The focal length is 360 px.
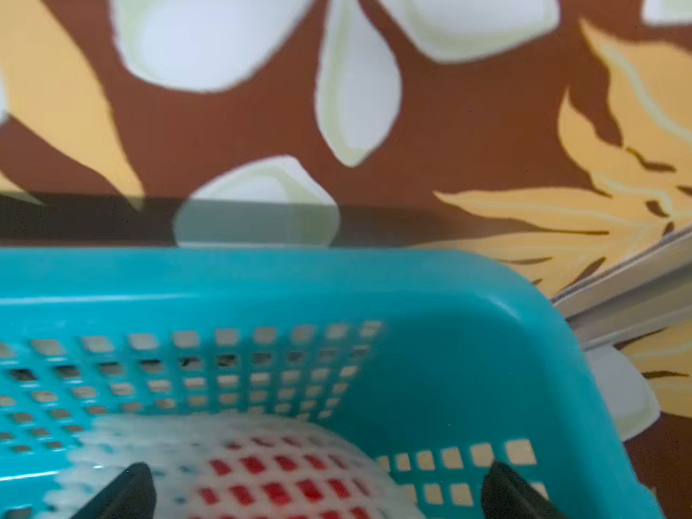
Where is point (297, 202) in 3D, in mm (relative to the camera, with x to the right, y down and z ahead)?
(-18, -19, 133)

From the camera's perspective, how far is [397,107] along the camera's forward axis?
10.6 cm

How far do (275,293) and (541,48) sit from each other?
0.290 ft

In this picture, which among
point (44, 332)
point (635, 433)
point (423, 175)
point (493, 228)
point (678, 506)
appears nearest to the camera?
point (44, 332)

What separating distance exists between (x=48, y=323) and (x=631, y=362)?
31.0cm

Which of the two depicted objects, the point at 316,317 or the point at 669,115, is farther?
the point at 669,115

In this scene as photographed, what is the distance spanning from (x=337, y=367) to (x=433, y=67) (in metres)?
0.089

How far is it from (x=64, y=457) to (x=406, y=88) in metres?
0.179

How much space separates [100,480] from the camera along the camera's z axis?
11.1cm

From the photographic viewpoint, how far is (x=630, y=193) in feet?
0.534

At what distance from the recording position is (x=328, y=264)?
97mm

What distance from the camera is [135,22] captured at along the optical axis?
7.6 centimetres

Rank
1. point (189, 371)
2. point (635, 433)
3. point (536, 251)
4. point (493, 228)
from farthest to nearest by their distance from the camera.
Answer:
point (635, 433)
point (536, 251)
point (493, 228)
point (189, 371)

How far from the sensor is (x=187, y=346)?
97 mm

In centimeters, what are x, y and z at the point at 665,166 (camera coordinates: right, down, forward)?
(12.1, -3.2, 15.0)

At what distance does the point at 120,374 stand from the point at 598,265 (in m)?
0.247

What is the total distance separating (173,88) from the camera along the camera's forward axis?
0.089m

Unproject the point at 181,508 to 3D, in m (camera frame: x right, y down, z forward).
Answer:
(-0.051, 0.072, 0.105)

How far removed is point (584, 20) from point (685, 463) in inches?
9.71

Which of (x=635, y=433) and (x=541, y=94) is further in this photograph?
(x=635, y=433)

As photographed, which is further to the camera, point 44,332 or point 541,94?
point 541,94

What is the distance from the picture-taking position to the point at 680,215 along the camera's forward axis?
186 millimetres

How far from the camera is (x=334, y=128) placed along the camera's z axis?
0.108 m
